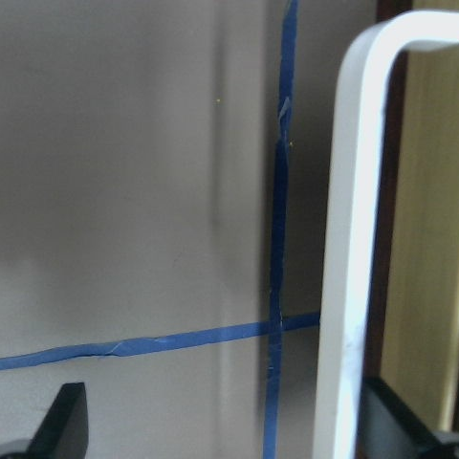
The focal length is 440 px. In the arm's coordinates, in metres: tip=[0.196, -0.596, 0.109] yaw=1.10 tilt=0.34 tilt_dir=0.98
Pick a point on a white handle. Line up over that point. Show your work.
White handle: pixel (423, 31)
Going straight down, the gripper lands at: (143, 299)
Offset right in the image ≈ 0.049 m
Offset up in the image ≈ 0.116 m
Image right, in the arm's axes = (cos(yaw), sin(yaw)) = (cos(1.10), sin(1.10)) = (0.454, 0.891)
Image up, in the arm's axes = (-sin(yaw), cos(yaw)) = (-0.891, 0.454)
Move = offset right × image right + offset up × image up = 0.049 × (0.454, 0.891) + 0.116 × (-0.891, 0.454) = (-0.081, 0.096) m
New position = tip + move = (0.196, -0.596) + (-0.081, 0.096) = (0.115, -0.500) m
Distance to move = √((-0.081)² + 0.096²) = 0.126 m
Lined up to begin with (within 0.02 m)? 0.126 ≥ 0.02, so no
